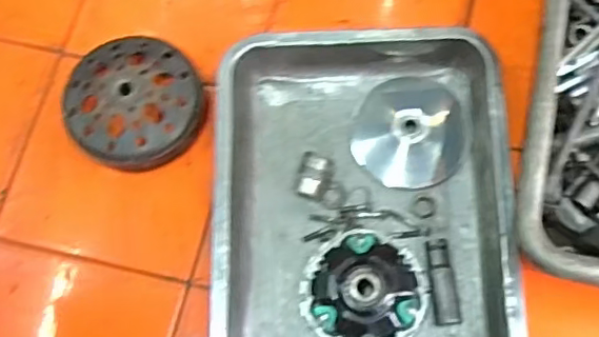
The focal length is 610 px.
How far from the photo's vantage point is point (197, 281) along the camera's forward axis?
22.73 inches

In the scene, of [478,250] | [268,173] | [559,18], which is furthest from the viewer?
[268,173]

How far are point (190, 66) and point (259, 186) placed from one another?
0.136 m

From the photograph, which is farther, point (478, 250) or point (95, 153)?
point (95, 153)

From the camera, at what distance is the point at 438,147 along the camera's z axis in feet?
1.949

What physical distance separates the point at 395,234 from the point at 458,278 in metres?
0.071

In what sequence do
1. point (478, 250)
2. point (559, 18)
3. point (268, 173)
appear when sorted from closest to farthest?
point (559, 18) < point (478, 250) < point (268, 173)

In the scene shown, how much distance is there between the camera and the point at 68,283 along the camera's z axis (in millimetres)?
592

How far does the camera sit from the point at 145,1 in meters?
0.719

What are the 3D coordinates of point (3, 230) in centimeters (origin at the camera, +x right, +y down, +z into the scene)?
(-27.7, 6.0, 60.4)

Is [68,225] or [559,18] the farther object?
[68,225]

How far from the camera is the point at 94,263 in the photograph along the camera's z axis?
0.600 m

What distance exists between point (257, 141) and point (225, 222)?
3.86 inches

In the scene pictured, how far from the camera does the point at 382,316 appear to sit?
50.2 centimetres

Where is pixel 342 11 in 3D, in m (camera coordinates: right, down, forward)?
(0.047, -0.164, 0.660)

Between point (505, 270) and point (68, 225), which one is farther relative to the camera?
point (68, 225)

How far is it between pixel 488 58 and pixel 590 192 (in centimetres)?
15.5

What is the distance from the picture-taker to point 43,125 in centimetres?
63.9

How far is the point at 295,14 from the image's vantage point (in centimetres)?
66.0

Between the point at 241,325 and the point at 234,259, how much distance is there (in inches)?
2.38

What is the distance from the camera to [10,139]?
671 mm

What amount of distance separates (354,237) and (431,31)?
210 mm

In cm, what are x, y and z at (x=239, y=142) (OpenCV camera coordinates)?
(-5.6, -2.3, 60.2)
